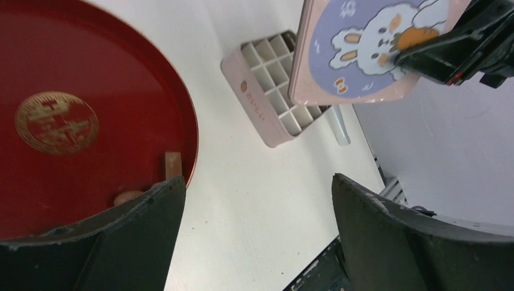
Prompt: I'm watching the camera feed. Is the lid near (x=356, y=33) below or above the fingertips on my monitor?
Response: above

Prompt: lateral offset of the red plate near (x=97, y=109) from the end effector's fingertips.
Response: 0.190 m to the left

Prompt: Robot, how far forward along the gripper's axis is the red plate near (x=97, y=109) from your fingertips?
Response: around 0.149 m

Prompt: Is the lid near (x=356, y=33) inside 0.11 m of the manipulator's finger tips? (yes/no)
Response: no

